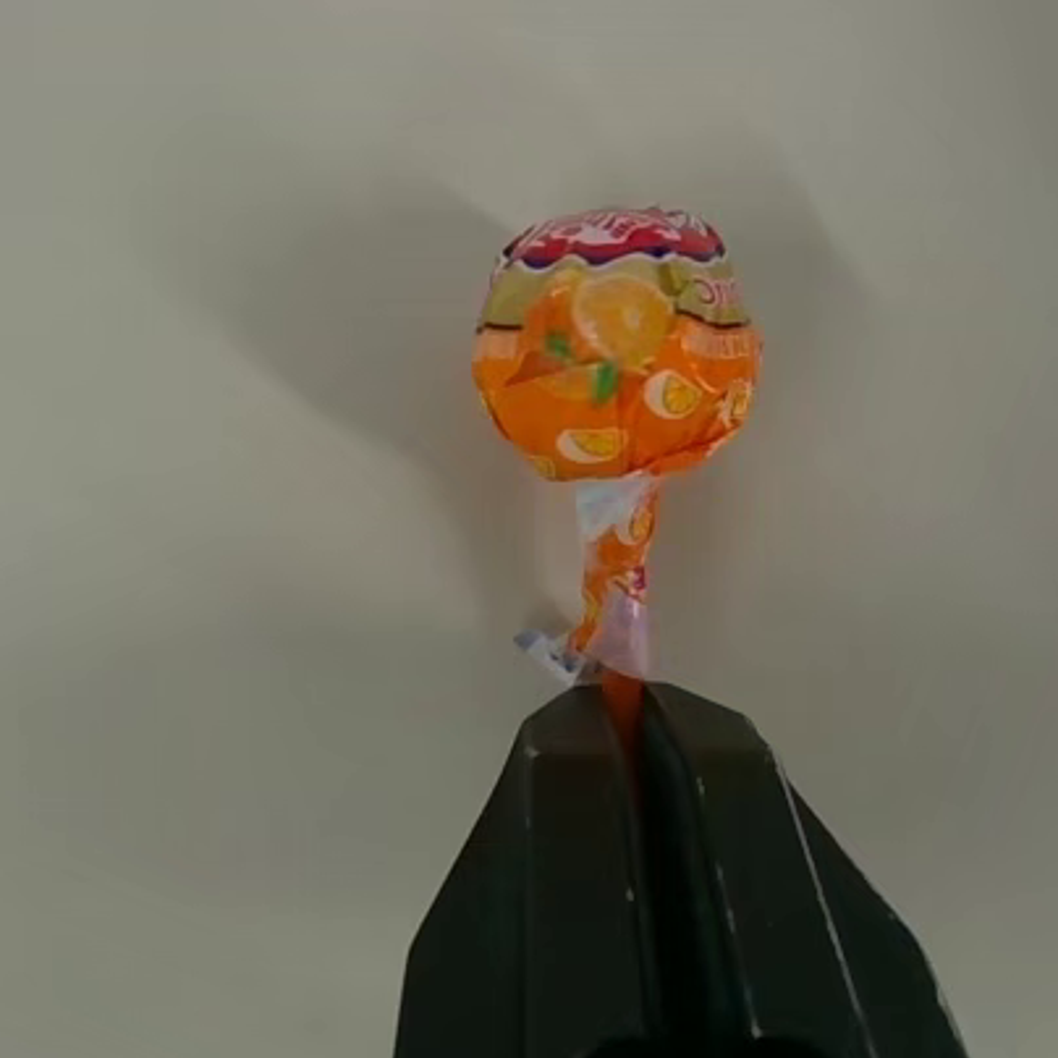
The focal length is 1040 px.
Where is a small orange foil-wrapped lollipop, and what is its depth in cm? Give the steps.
Pixel: (616, 341)
Edges: (537, 469), (750, 394)
Apparent size = √((750 - 537)² + (469 - 394)²) = 226 px
True size ≈ 2.0 cm
Distance from the camera = focal length × true size / apparent size = 1040 × 2.0 / 226 = 9.2 cm
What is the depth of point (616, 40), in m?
0.101
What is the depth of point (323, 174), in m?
0.099
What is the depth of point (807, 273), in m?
0.102
